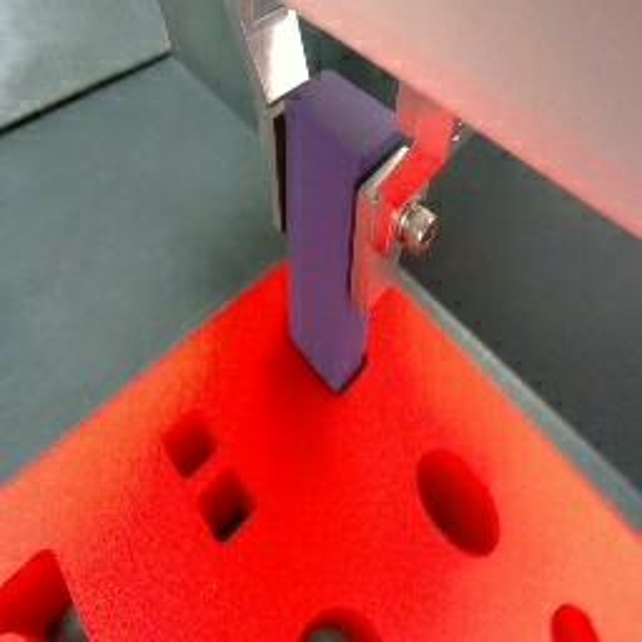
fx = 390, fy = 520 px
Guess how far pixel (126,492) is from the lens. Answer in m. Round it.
about 0.15 meters

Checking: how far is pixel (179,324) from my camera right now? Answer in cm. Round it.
about 25 centimeters

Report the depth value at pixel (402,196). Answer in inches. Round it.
about 4 inches

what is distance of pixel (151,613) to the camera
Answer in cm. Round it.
about 13 centimeters

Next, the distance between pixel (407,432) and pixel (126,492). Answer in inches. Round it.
about 5 inches

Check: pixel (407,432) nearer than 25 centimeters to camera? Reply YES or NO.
YES

